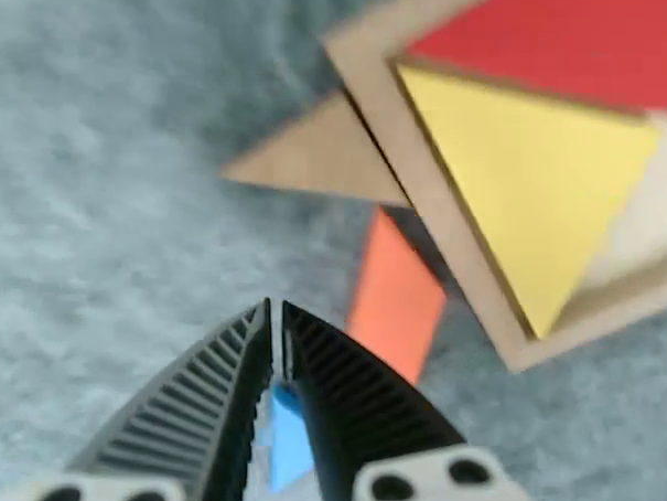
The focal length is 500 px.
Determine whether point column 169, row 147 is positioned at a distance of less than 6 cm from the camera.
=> Nope
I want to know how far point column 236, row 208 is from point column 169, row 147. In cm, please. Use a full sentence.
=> Measured point to point, point column 236, row 208 and point column 169, row 147 are 2.1 cm apart.
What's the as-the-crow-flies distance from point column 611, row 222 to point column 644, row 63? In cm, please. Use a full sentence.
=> Point column 611, row 222 and point column 644, row 63 sit about 3.8 cm from each other.
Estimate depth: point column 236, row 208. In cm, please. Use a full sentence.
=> The estimated depth of point column 236, row 208 from the camera is 12.4 cm.
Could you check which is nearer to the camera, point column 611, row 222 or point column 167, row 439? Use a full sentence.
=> When point column 611, row 222 and point column 167, row 439 are compared by distance to the camera, the closer is point column 167, row 439.
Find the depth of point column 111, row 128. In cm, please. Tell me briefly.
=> Point column 111, row 128 is at a depth of 11.1 cm.
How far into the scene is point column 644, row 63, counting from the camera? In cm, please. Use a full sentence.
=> From where the picture was taken, point column 644, row 63 is about 10.7 cm away.
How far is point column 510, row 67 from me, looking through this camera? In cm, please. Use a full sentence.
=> The z-distance from the camera to point column 510, row 67 is 10.6 cm.
